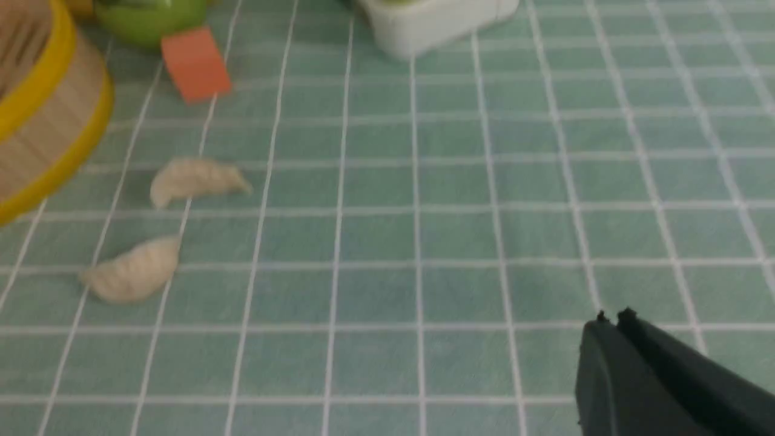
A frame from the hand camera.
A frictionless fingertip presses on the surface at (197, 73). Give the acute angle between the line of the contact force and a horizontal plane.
4°.
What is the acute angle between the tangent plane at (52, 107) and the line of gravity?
2°.
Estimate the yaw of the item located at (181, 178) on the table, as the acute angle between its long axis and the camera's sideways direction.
11°.
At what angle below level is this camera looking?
56°.
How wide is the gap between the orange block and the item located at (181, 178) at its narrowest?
77 millimeters.
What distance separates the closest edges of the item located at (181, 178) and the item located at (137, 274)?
31 millimeters.
